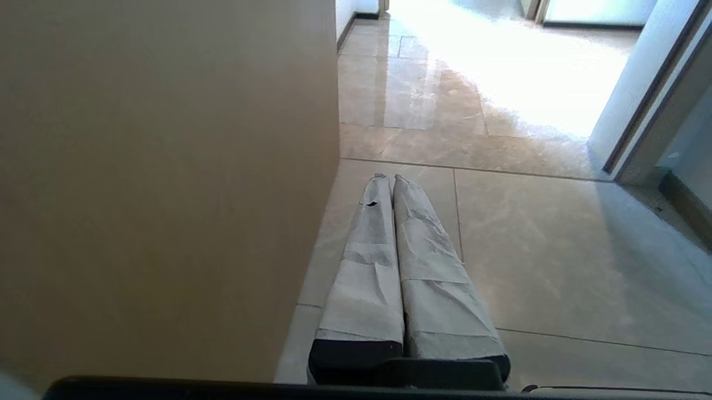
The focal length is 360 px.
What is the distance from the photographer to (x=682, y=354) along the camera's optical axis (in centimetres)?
77.4

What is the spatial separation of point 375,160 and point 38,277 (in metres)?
1.142

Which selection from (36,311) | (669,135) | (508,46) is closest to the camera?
(36,311)

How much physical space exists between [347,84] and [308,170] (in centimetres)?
108.2

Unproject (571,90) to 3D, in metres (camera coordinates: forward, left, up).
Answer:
(1.768, -1.063, 0.565)

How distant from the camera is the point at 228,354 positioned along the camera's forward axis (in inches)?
19.66

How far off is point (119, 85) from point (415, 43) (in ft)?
7.551

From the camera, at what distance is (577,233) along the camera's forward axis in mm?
1046

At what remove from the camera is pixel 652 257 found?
97.6 cm

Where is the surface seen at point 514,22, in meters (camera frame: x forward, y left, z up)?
(2.662, -1.179, 1.358)

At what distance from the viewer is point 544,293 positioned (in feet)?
2.921

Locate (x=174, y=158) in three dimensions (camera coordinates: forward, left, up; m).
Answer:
(0.340, 0.171, 0.044)

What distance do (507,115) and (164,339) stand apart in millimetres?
1573

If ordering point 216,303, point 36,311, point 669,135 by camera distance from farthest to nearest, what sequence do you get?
point 669,135
point 216,303
point 36,311

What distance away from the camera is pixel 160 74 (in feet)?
1.017

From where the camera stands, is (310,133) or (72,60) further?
(310,133)

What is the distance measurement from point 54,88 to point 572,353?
0.941 meters

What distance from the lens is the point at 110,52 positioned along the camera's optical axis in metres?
0.255

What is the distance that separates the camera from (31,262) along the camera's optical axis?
8.34 inches

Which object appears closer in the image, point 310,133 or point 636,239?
point 310,133

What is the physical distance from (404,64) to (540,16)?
134.0 cm

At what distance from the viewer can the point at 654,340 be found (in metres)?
0.797
